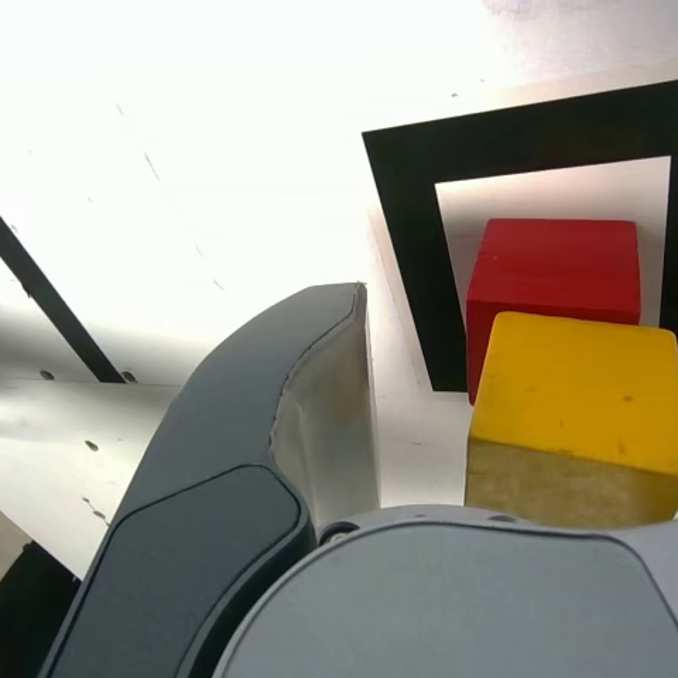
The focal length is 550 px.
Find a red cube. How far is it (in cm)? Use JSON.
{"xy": [544, 267], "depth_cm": 14.2}
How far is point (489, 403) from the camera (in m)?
0.115
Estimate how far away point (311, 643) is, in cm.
5.2
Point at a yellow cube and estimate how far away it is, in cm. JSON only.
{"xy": [579, 437], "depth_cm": 10.6}
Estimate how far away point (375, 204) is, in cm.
17.3
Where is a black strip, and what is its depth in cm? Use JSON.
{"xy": [55, 311], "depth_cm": 26.8}
